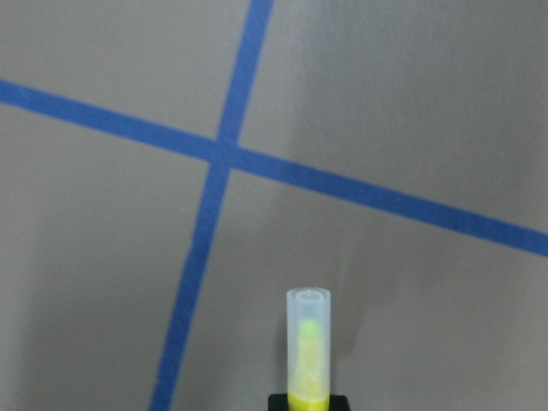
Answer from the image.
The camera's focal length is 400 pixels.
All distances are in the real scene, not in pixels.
Q: So how far is point [259, 282] from point [213, 356]?
A: 42 mm
Q: In this picture, how far from the camera is point [209, 301]?
A: 185 mm
Q: Not the pixel distance, the real one: how far is point [209, 301] from point [331, 338]?
A: 60 mm
Q: Find the distance between point [538, 277] and the camera.
A: 179 mm
